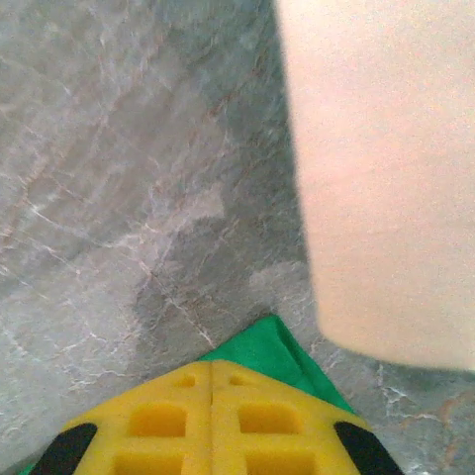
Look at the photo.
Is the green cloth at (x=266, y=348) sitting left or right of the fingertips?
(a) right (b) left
a
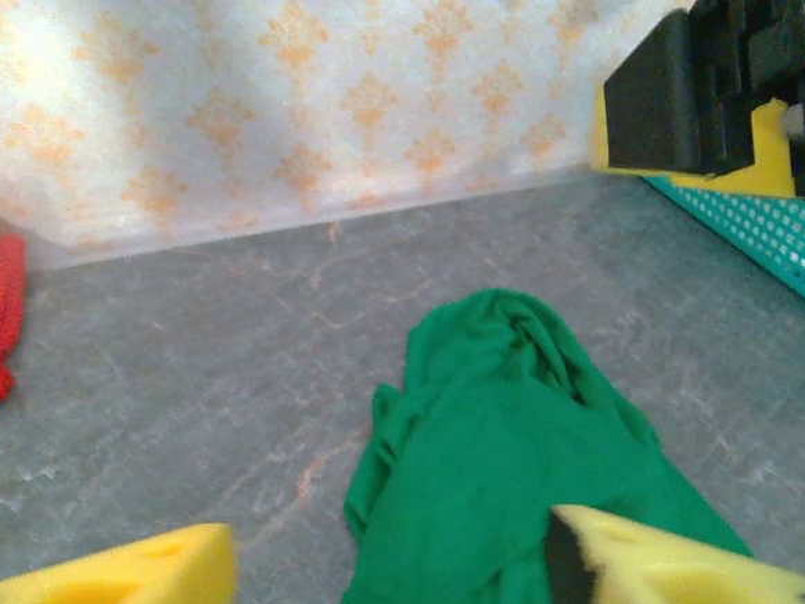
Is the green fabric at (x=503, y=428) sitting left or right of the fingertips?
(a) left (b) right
b
